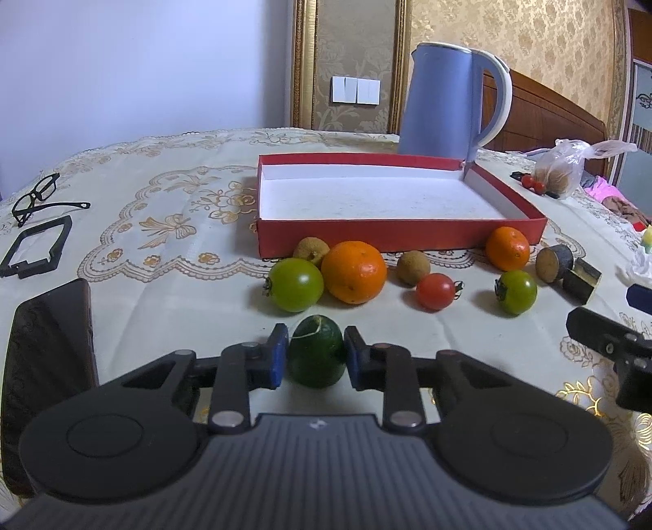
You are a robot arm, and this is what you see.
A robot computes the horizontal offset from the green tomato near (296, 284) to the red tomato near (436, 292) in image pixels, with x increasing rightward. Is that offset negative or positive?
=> positive
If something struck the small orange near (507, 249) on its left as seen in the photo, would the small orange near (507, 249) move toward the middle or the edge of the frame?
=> the edge
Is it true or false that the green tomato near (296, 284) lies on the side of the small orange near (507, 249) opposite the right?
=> true
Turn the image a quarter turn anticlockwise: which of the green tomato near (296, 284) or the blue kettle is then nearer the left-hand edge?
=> the blue kettle
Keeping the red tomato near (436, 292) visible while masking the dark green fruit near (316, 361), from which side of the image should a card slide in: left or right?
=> left
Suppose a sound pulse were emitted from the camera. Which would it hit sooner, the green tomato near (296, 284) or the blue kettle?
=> the green tomato
